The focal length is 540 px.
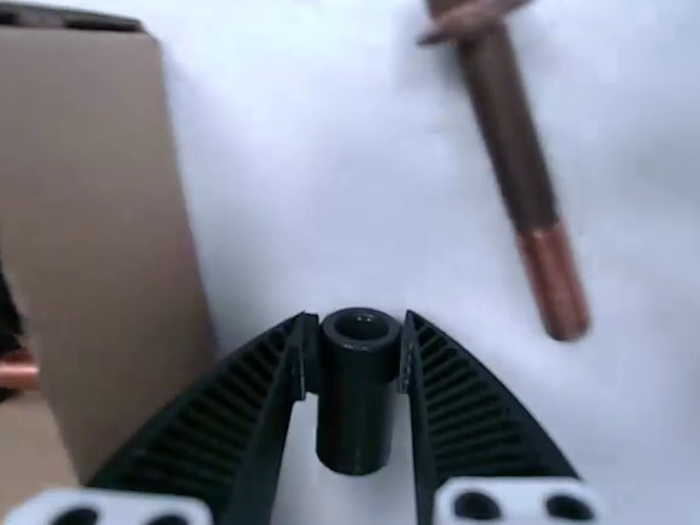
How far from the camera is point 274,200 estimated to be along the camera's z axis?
12.4cm

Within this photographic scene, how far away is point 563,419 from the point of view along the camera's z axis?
0.434ft

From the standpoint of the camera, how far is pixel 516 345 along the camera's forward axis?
127mm

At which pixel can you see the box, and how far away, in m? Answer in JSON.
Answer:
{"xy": [85, 207], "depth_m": 0.092}

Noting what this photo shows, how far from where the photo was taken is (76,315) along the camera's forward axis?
0.293 ft

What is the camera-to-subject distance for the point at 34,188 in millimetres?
80

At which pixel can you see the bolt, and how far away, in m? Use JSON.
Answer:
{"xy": [507, 147], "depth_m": 0.102}

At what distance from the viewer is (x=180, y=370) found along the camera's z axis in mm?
123

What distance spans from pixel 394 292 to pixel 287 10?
0.065m

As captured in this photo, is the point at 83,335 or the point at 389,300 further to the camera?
the point at 389,300

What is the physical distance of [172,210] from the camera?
121mm

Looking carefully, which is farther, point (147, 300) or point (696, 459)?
point (696, 459)

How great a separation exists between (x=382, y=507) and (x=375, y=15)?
12.4 cm

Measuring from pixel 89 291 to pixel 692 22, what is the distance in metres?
0.118

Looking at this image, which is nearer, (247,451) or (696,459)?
(247,451)

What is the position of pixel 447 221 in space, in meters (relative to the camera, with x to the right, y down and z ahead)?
(0.021, -0.009, 0.120)

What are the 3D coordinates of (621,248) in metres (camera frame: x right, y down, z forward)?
(0.057, -0.003, 0.116)

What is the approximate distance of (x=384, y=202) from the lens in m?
0.120
